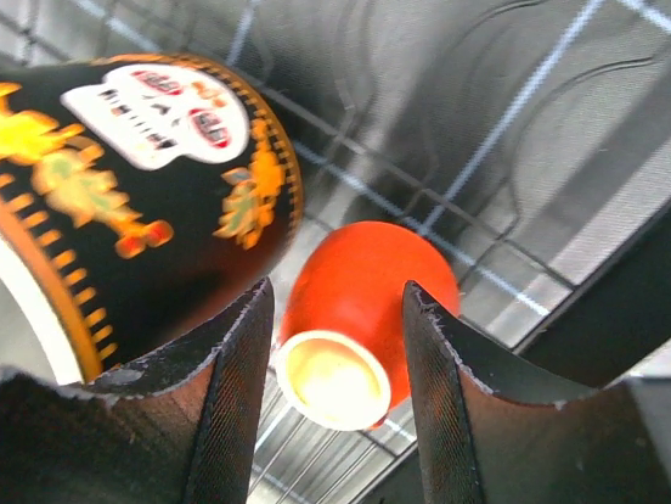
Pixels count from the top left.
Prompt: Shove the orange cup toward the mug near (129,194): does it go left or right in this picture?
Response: left

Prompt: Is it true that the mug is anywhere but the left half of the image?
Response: no

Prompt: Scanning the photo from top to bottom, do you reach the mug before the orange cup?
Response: yes

